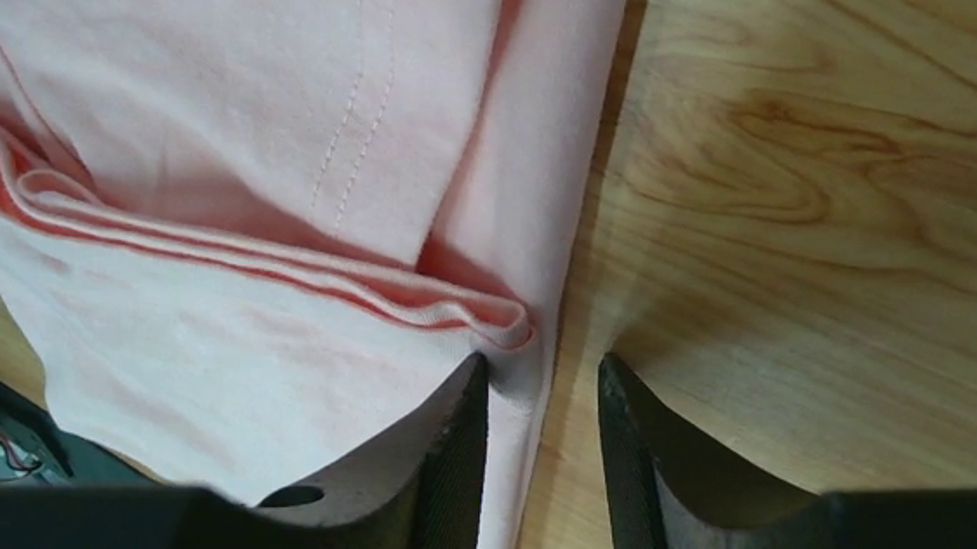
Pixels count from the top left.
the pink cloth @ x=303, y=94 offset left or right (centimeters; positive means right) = -4.5
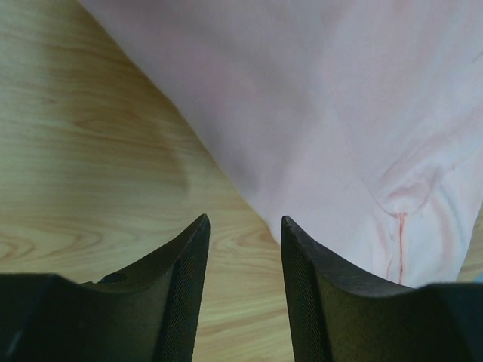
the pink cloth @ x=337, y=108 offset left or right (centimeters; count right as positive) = 5.0
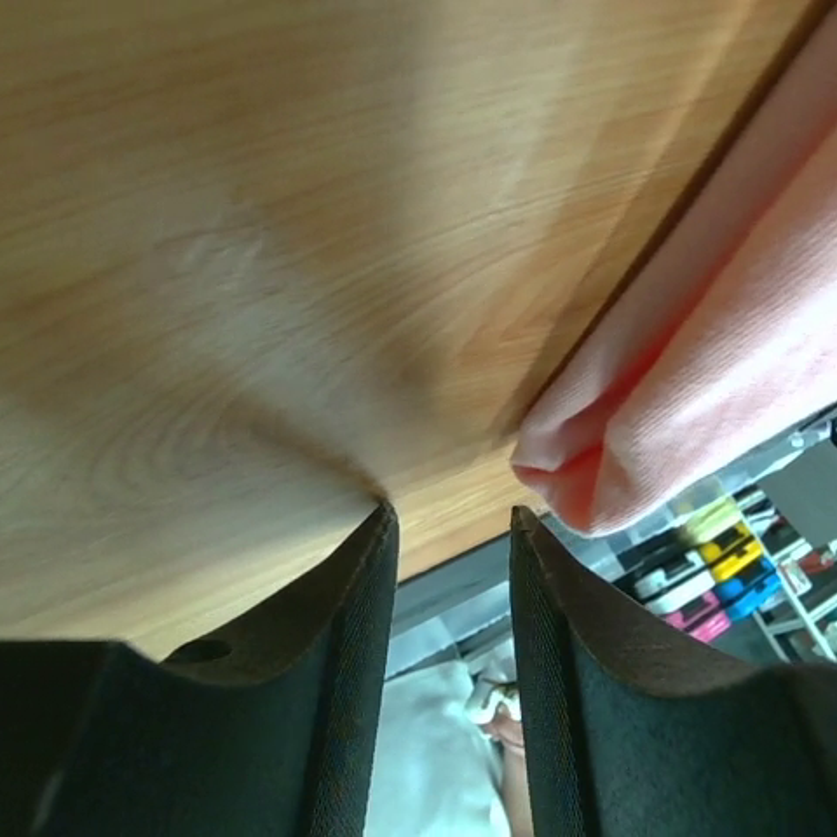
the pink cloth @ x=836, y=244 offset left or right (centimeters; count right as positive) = 4.1
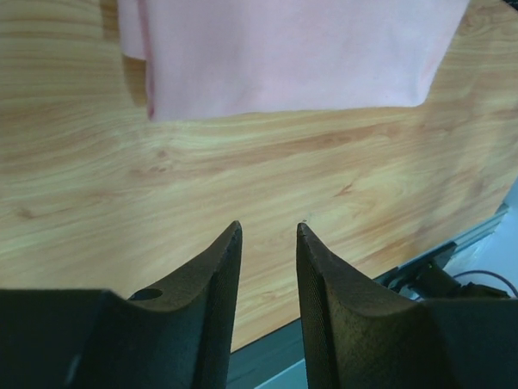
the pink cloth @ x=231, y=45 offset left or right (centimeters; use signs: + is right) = -2.0
